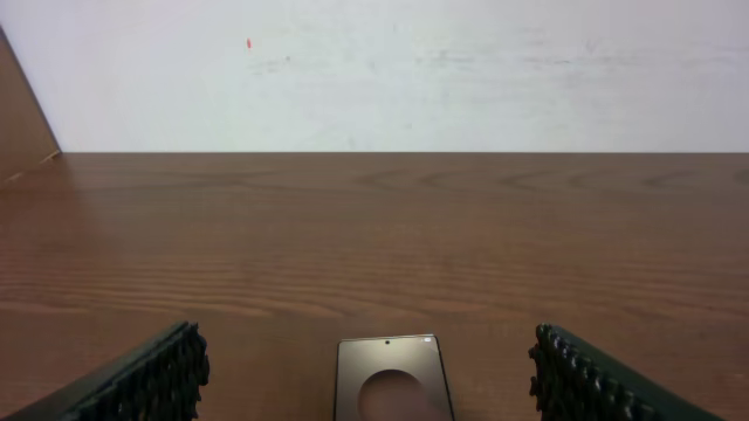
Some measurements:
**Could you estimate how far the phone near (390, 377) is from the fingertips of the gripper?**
The distance separating the phone near (390, 377) from the fingertips is 7.5 in.

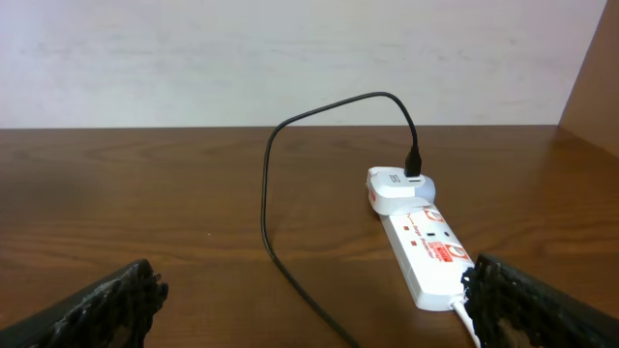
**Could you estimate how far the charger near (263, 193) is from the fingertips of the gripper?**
The distance separating the charger near (263, 193) from the fingertips is 12.5 in.

